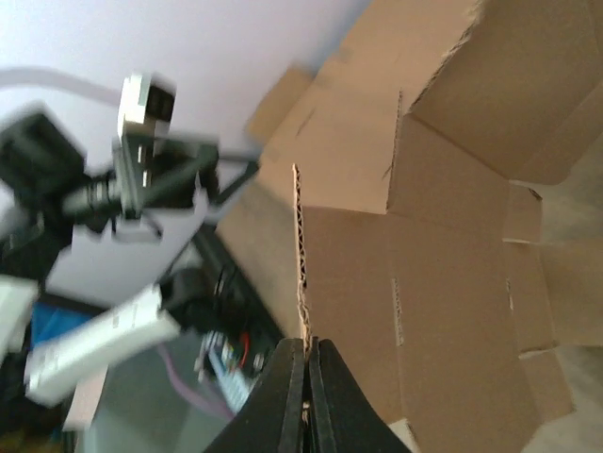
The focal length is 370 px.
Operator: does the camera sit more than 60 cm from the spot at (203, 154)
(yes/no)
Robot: No.
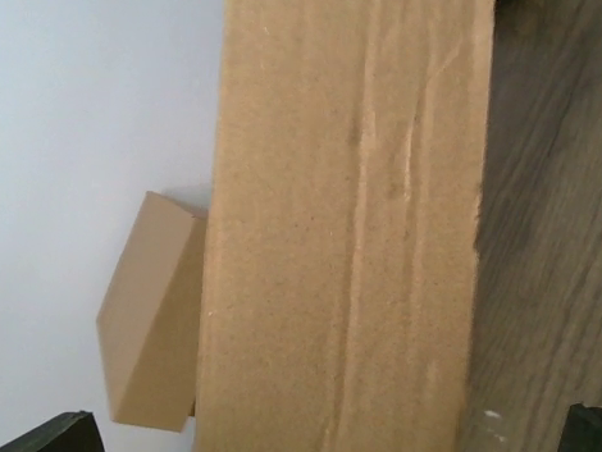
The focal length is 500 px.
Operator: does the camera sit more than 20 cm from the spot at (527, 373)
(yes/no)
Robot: Yes.
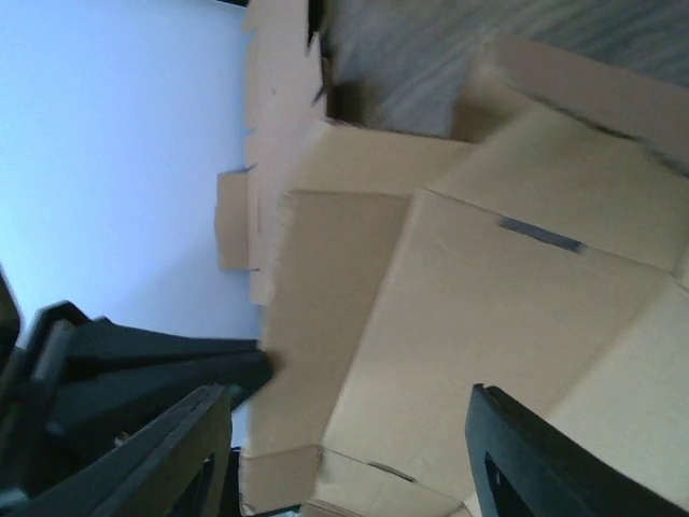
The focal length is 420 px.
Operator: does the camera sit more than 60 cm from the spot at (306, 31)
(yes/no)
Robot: No.
